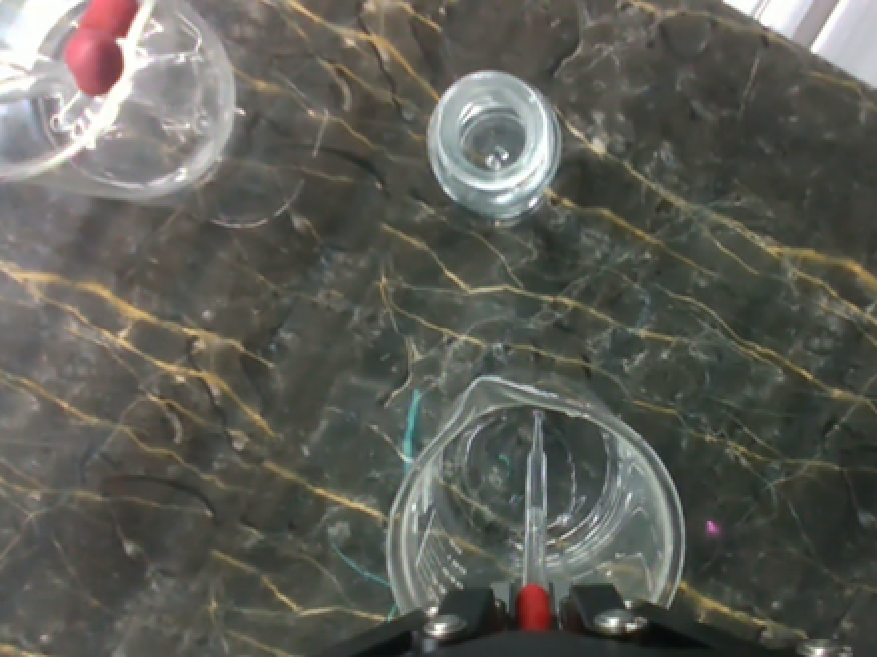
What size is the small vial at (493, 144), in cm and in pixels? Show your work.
True size ≈ 4.4 cm
Edges: (464, 204), (524, 82)
Apparent size = sqrt((524 - 464)^2 + (204 - 82)^2) = 136 px
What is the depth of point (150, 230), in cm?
35.3
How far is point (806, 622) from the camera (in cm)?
37.6
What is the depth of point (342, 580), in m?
0.37
